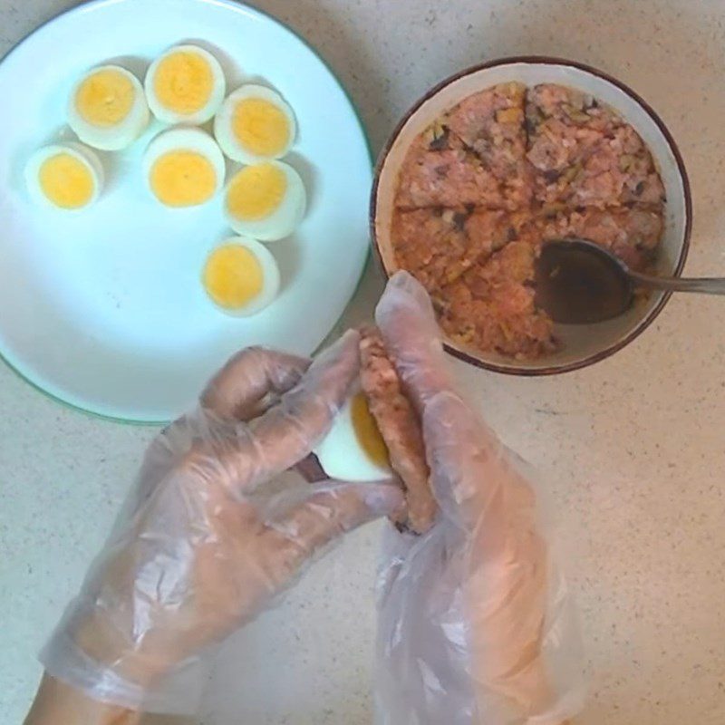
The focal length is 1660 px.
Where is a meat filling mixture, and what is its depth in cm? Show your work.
Location: (519, 206)
Edges: (427, 287), (617, 116)
Apparent span = √((617 − 427)² + (287 − 116)²) = 256 px
Physical span ≈ 12.5 cm
Depth = focal length × physical span ÷ apparent span = 1660 × 12.5 ÷ 256 = 81.1 cm
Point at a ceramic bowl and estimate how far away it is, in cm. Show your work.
Location: (634, 114)
Edges: (452, 79), (648, 323)
Apparent span = √((648 − 452)² + (323 − 79)²) = 313 px
Physical span ≈ 14.9 cm
Depth = focal length × physical span ÷ apparent span = 1660 × 14.9 ÷ 313 = 79.0 cm
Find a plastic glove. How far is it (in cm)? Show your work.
Location: (212, 527)
Edges: (87, 693), (356, 334)
Apparent span = √((356 − 87)² + (693 − 334)²) = 449 px
Physical span ≈ 20.5 cm
Depth = focal length × physical span ÷ apparent span = 1660 × 20.5 ÷ 449 = 75.8 cm
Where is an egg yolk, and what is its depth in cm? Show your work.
Location: (368, 431)
Edges: (354, 396), (382, 466)
Apparent span = √((382 − 354)² + (466 − 396)²) = 75 px
Physical span ≈ 3.4 cm
Depth = focal length × physical span ÷ apparent span = 1660 × 3.4 ÷ 75 = 75.3 cm
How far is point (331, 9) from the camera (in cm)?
85.9
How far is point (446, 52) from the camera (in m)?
0.858
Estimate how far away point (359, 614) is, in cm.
87.2
